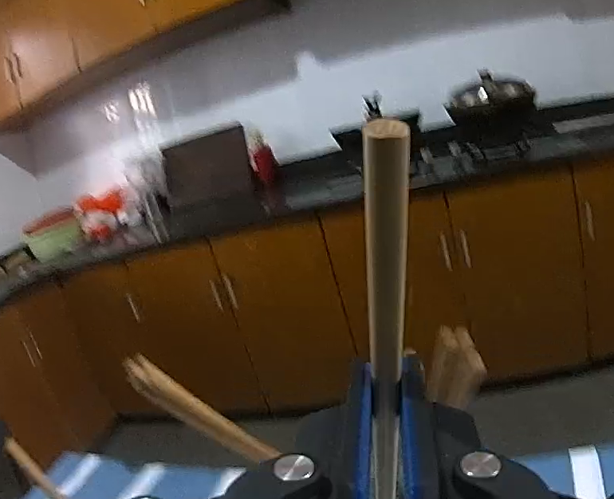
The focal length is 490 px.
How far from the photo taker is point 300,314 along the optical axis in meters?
1.61

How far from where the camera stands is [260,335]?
65.91 inches

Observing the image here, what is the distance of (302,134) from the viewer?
2010 millimetres

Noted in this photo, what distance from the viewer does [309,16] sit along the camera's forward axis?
1866mm

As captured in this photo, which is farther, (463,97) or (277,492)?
(463,97)

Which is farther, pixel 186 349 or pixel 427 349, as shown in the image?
pixel 186 349

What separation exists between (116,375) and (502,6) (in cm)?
218.3

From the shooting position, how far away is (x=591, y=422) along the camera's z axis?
1218 millimetres

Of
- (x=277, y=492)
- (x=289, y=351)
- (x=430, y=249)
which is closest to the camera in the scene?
(x=277, y=492)

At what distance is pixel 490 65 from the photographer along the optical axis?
1.73m

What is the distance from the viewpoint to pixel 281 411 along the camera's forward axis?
1.79 m

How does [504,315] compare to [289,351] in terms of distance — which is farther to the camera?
[289,351]

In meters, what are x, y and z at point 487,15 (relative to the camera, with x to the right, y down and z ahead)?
(0.680, -0.930, 1.675)

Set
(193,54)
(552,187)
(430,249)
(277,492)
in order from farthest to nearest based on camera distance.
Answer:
(193,54), (430,249), (552,187), (277,492)

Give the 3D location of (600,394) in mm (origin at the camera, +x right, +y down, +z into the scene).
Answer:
(920, 472, 1307)

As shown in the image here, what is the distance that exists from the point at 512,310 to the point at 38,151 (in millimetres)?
2507

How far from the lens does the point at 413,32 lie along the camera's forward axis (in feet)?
5.82

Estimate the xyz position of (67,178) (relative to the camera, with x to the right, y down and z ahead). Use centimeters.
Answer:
(-131.5, -37.5, 242.3)

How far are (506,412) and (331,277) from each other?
719mm

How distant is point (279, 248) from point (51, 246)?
50.77 inches

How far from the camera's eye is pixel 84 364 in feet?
6.23

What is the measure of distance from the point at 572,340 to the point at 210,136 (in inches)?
64.80

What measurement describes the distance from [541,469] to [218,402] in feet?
5.15
